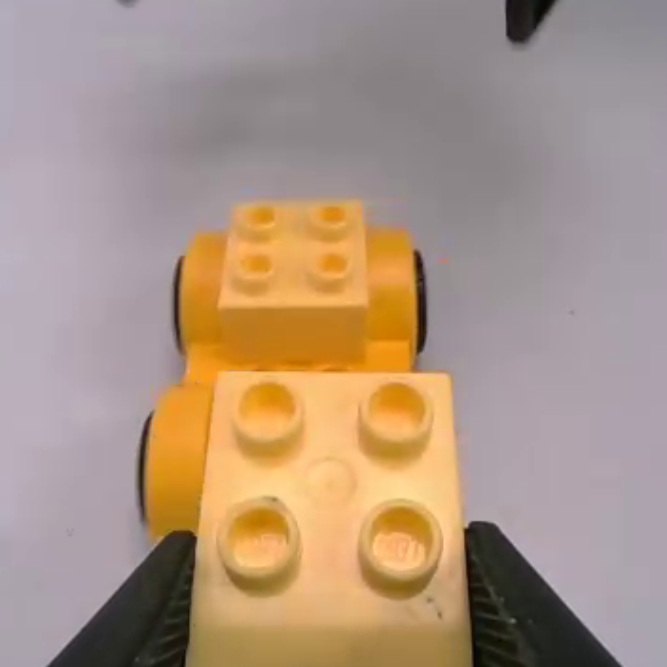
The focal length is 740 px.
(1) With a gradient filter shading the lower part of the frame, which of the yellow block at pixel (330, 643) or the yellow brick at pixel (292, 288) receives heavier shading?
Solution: The yellow block
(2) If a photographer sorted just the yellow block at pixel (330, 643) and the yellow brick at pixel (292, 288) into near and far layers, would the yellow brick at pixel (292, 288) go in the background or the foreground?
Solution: The background
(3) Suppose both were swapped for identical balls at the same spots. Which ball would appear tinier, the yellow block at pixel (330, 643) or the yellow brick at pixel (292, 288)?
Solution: The yellow brick
